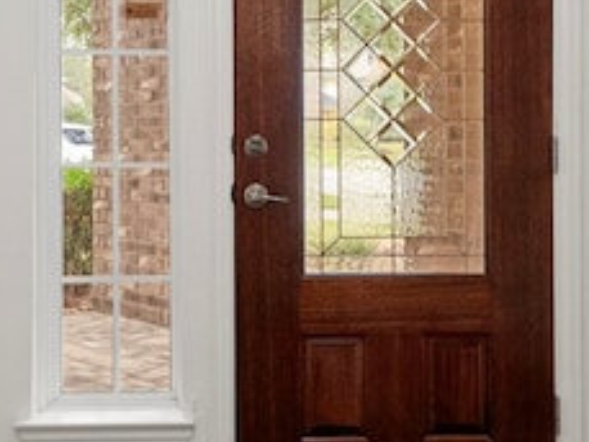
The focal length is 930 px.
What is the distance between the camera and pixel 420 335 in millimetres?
2681

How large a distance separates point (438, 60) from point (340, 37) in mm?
289

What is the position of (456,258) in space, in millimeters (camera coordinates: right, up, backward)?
(465, -102, -2678)

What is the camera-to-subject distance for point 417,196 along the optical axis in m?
2.66

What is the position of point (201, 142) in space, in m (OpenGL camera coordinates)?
(-0.26, 0.23, -2.61)

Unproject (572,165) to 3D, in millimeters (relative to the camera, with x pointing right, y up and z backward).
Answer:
(785, 160, -2611)

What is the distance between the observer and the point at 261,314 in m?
2.66

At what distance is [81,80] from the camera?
272cm

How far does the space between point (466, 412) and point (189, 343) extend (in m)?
0.82

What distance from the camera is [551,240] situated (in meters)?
2.65

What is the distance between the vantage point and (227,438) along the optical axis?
2.67m

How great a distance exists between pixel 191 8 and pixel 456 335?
1192mm

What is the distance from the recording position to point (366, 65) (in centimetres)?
262

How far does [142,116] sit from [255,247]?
52cm

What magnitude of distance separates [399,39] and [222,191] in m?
0.67

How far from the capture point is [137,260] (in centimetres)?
278

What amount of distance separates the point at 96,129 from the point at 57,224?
0.30m

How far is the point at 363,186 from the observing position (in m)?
2.65
